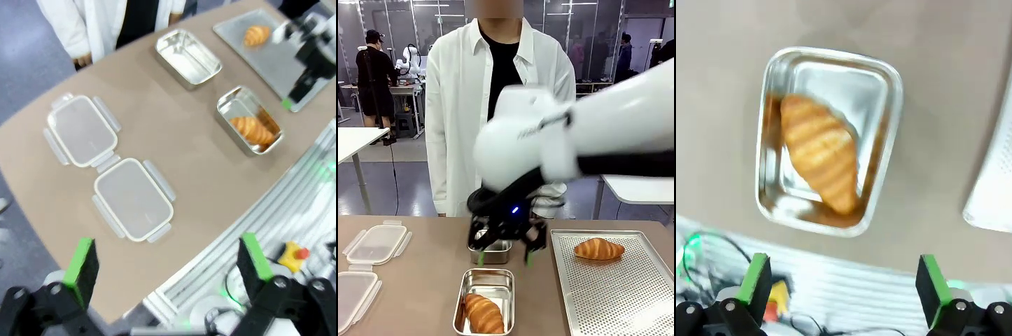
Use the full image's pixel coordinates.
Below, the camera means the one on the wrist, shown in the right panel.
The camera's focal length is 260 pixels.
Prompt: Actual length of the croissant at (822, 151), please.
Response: 12.8 centimeters

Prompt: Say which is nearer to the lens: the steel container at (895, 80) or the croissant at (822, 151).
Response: the steel container

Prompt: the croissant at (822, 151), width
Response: 7.2 centimeters

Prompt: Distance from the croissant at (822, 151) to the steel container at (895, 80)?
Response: 10.0 centimeters

